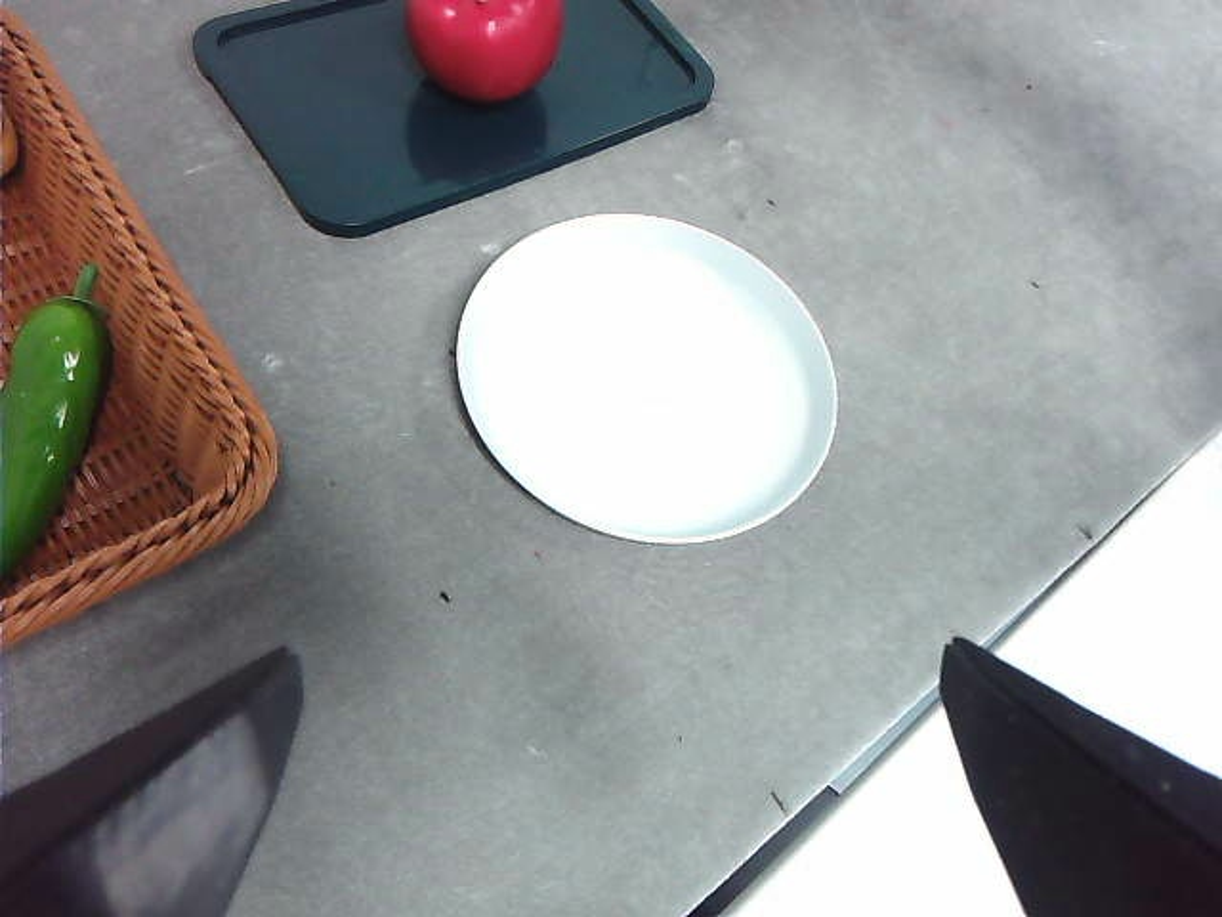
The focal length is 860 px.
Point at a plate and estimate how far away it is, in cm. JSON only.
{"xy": [648, 375], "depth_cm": 43.0}
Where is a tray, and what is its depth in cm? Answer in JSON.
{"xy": [346, 134], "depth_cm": 46.2}
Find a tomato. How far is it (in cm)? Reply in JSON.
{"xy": [487, 42], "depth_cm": 45.0}
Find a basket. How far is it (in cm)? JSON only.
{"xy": [182, 409], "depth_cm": 33.3}
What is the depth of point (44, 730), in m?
0.31
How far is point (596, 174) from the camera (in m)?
0.49
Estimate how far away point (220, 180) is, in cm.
43.6
